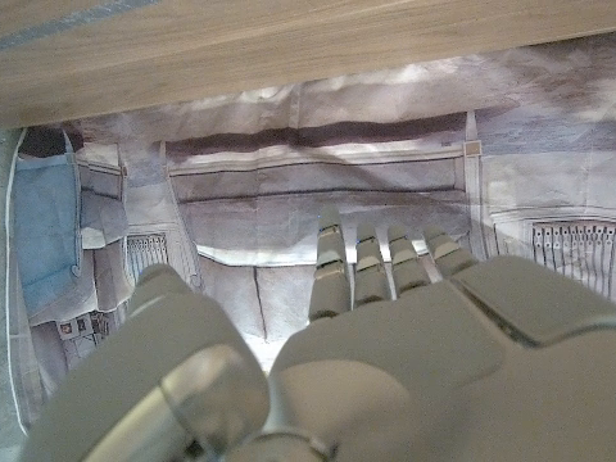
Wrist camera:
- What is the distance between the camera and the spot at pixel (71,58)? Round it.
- Maybe 44 centimetres.
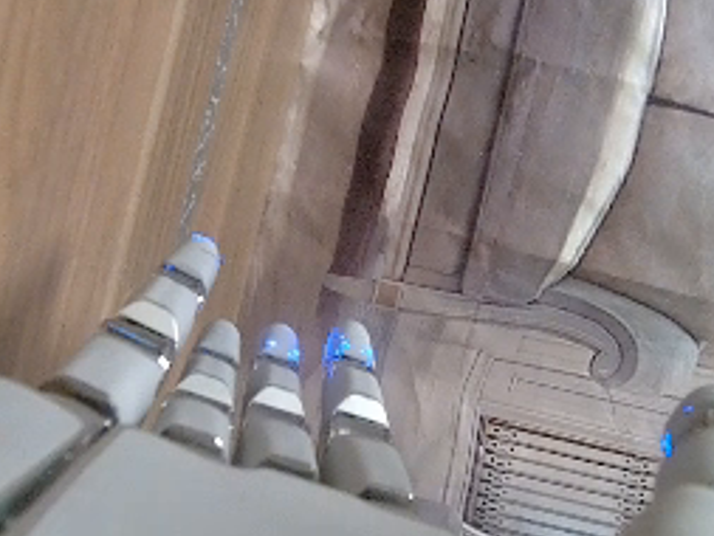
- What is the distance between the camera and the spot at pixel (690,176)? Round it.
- Maybe 55 centimetres.
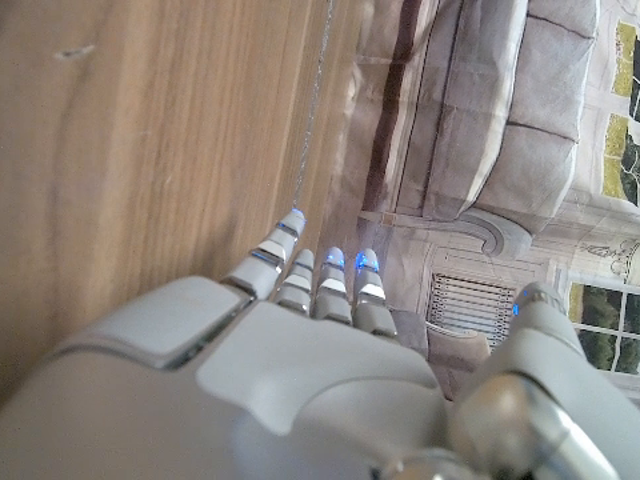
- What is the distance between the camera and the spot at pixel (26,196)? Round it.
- Maybe 9 centimetres.
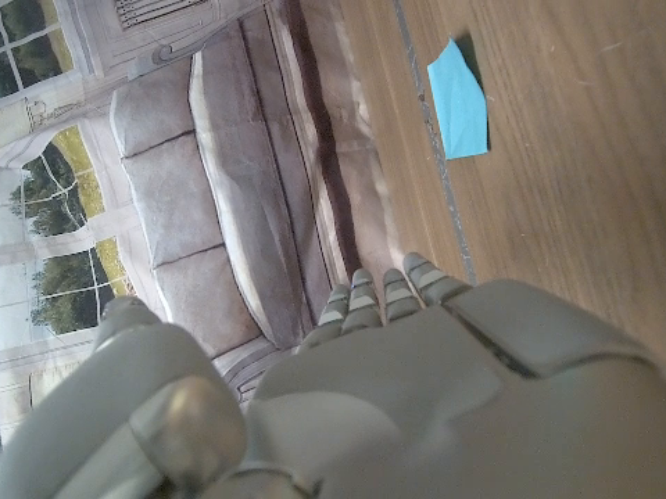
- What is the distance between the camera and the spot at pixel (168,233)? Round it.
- Maybe 54 centimetres.
